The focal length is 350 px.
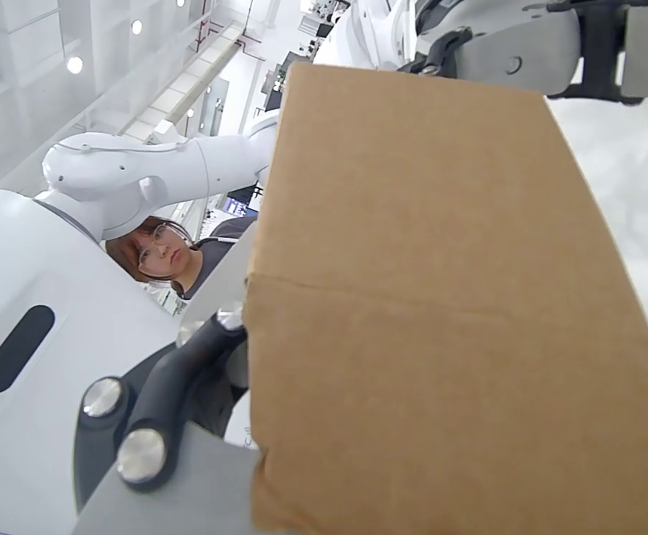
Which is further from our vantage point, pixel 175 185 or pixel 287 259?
pixel 175 185

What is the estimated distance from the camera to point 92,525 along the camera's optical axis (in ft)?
0.17

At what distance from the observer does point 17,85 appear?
3.28m

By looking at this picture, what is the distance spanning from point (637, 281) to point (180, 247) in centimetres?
87.2

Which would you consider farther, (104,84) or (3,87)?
(104,84)

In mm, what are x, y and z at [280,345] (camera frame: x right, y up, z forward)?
(-8, -13, 59)

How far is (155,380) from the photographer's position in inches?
2.71

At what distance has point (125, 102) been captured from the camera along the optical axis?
197.11 inches

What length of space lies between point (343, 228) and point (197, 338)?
43mm

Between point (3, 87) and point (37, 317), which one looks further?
point (3, 87)

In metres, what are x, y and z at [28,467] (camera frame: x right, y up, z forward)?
(-0.218, -0.151, 0.240)

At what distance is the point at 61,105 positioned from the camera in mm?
3989

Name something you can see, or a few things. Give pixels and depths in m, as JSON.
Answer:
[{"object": "carton", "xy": [436, 299], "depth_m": 0.065}]

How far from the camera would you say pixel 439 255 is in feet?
0.23

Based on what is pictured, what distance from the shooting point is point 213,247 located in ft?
3.09

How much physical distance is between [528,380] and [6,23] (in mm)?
5265

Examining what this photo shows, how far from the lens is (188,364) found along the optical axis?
0.07 m

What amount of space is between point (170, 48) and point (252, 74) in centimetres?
155.6
